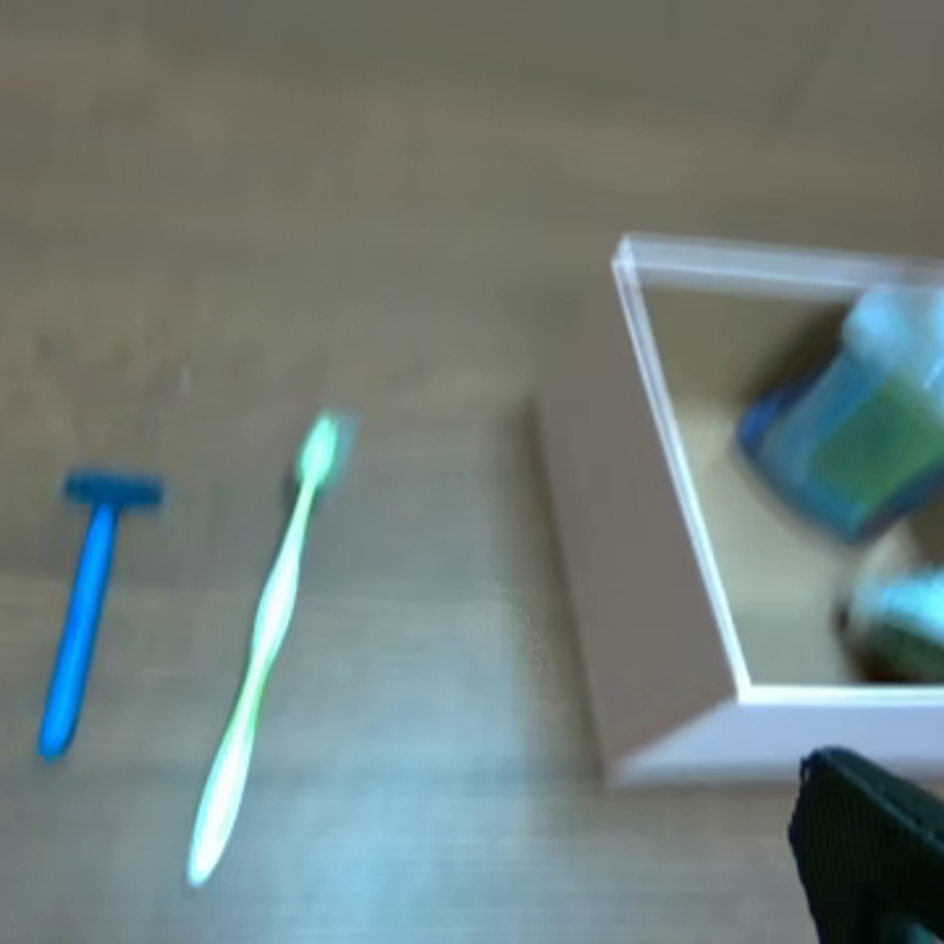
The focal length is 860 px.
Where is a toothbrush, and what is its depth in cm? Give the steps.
Location: (323, 447)
Endpoints: (193, 884), (335, 414)
Span in pixels = sqrt((335 - 193)^2 + (884 - 414)^2) = 491 px
Physical span ≈ 19.0 cm
Depth = focal length * physical span / span in pixels = 860 * 19.0 / 491 = 33.3 cm
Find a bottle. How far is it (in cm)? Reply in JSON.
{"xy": [919, 407], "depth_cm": 34.2}
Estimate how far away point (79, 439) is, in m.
0.371
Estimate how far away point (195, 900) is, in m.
0.283
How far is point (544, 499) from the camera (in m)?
0.395
